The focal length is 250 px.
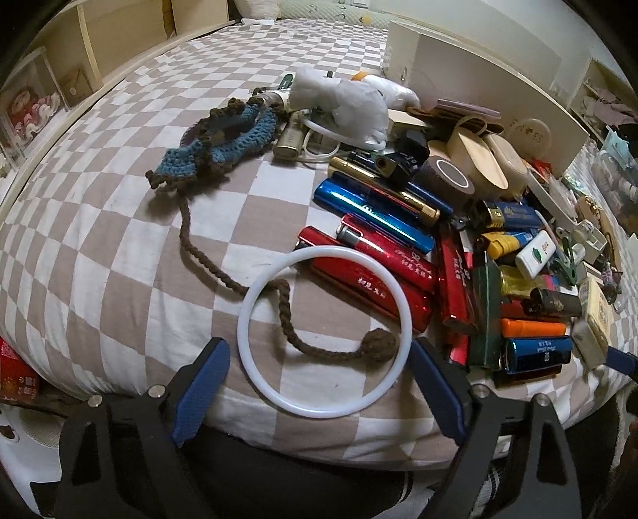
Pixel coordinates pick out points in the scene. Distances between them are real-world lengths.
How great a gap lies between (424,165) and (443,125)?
0.320 ft

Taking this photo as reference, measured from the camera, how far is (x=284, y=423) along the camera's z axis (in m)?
0.100

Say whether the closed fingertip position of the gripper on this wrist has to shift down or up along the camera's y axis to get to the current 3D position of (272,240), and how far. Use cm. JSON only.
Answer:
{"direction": "up", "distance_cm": 5.3}

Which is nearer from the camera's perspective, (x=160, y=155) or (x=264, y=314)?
(x=264, y=314)

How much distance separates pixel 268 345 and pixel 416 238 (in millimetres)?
106

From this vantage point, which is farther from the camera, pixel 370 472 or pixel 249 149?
pixel 249 149

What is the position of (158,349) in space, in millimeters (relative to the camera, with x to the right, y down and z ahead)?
(-82, 39, 103)

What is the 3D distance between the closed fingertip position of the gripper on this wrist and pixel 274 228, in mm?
65

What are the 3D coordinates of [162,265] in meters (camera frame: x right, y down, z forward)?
(-0.086, -0.005, 0.116)

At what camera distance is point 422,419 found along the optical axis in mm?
100

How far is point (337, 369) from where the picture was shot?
0.359ft

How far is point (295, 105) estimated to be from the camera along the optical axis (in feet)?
0.531

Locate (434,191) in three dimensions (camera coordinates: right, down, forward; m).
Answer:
(0.079, -0.056, 0.146)

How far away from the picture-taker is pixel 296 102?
159 millimetres

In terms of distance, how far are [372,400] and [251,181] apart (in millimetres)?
148

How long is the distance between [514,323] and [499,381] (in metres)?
0.037

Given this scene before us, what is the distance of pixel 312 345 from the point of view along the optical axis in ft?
0.364

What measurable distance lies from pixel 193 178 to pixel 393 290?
0.132 meters

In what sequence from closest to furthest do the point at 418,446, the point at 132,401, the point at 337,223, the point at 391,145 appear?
the point at 132,401
the point at 418,446
the point at 337,223
the point at 391,145

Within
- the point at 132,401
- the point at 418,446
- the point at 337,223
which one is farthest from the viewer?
the point at 337,223

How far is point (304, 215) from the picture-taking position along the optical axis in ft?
0.470

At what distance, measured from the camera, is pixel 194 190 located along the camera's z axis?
0.140 metres

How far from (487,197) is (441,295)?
10.1cm

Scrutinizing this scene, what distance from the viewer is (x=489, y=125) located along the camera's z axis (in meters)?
0.173

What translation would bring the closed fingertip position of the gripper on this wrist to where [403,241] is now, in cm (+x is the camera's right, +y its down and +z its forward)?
(5.3, -5.5, 1.1)

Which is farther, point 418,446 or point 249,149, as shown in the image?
point 249,149

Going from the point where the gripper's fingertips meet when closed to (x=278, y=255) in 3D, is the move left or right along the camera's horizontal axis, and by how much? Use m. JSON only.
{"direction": "left", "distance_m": 0.020}
